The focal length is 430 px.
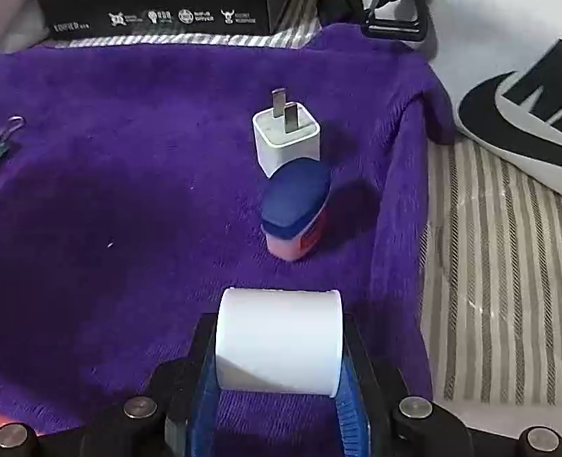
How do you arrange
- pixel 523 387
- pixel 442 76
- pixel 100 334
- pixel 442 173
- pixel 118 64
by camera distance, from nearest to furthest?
pixel 523 387 → pixel 100 334 → pixel 442 76 → pixel 442 173 → pixel 118 64

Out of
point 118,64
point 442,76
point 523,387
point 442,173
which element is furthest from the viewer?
point 118,64

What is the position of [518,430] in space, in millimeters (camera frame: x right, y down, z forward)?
(91, 78, 131)

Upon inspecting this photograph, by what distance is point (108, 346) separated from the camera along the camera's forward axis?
16.4cm

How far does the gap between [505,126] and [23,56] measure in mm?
314

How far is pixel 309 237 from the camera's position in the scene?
6.76 inches

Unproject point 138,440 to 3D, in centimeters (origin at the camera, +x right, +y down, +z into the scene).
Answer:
(-2.6, 3.9, 6.8)

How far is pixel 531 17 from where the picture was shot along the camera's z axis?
13.7 cm

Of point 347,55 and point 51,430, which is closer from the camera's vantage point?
point 51,430

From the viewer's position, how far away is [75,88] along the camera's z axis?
0.826 ft

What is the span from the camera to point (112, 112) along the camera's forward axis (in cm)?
24.8

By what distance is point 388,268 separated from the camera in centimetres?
15.1

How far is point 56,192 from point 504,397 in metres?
0.242

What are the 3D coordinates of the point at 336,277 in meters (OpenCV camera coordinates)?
(0.023, 0.020, 0.175)

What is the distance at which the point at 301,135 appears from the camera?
0.610ft

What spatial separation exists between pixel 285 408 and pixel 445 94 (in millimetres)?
161

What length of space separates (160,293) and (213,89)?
0.121m

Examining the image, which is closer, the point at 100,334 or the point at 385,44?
the point at 100,334

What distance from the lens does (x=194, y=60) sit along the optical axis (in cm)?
22.7

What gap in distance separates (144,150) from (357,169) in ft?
0.382

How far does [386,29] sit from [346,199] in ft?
0.273

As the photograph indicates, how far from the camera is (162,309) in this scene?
6.79 inches

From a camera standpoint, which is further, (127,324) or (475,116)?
(475,116)
